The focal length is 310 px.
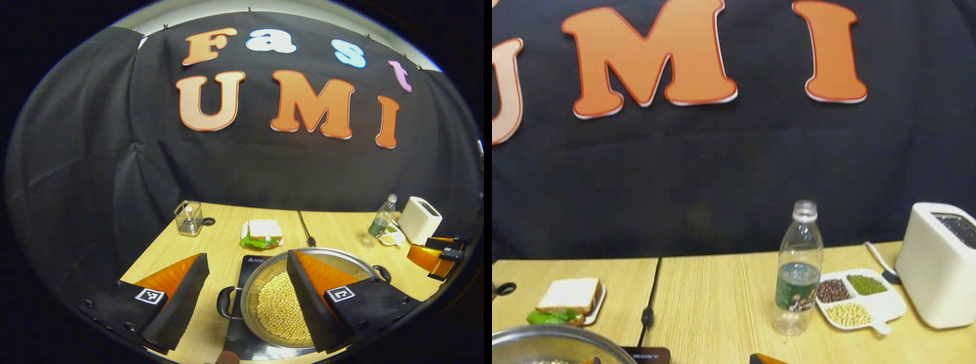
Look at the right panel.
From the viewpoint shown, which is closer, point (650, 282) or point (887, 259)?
point (650, 282)

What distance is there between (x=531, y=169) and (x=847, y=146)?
0.744m

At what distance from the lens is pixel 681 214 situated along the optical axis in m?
0.670

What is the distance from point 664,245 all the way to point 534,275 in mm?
325

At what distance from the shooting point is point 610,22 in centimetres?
52.3

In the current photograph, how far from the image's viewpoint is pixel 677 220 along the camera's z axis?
0.673 m

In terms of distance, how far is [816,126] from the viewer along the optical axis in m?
0.648

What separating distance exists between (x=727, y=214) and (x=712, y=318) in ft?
0.981

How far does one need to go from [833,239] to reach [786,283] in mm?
398

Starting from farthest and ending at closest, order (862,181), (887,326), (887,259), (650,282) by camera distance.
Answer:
(862,181)
(887,259)
(650,282)
(887,326)

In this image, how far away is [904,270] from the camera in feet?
1.580

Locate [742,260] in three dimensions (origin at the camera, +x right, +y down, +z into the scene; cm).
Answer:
(2.1, 18.9, 61.3)

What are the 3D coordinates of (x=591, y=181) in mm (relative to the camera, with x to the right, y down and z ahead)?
(-318, -11, 618)

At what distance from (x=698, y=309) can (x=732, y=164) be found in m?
0.352

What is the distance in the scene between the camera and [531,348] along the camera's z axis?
0.735 feet

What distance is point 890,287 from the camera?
467 mm

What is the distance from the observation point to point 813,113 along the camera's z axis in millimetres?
639

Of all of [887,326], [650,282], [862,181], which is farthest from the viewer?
[862,181]

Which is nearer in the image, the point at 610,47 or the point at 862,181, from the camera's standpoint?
the point at 610,47

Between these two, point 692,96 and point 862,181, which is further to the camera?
point 862,181

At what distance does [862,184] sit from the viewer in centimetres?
69.1

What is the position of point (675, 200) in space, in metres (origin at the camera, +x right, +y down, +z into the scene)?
(-0.131, 0.047, 0.660)

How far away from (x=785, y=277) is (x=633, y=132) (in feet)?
1.480
